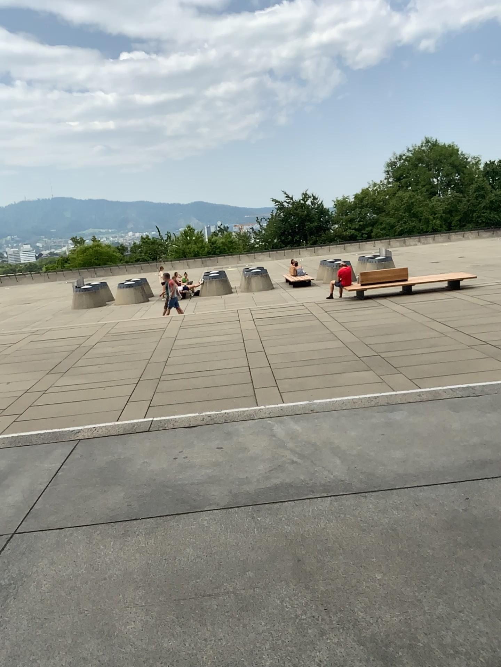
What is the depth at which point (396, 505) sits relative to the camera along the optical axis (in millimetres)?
2803

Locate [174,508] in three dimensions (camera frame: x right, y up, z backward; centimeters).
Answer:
(-41, -95, -300)

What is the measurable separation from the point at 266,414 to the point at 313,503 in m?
1.66

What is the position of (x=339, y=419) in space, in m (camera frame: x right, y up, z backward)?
(0.67, -0.67, -4.22)

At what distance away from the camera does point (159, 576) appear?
239 cm

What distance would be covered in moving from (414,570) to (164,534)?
120cm

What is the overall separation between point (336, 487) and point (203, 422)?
1681 mm

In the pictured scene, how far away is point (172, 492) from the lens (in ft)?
10.4

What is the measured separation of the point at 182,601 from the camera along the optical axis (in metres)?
2.20

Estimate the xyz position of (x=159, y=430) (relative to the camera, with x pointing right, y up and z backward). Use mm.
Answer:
(-731, -780, -4406)

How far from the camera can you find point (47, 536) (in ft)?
9.25

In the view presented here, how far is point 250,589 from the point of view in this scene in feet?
7.37

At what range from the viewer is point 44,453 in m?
3.99

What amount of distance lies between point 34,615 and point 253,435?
207cm

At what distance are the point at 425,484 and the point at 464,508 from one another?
31cm

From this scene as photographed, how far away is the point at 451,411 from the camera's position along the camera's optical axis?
13.3ft

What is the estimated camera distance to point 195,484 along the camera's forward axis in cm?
325
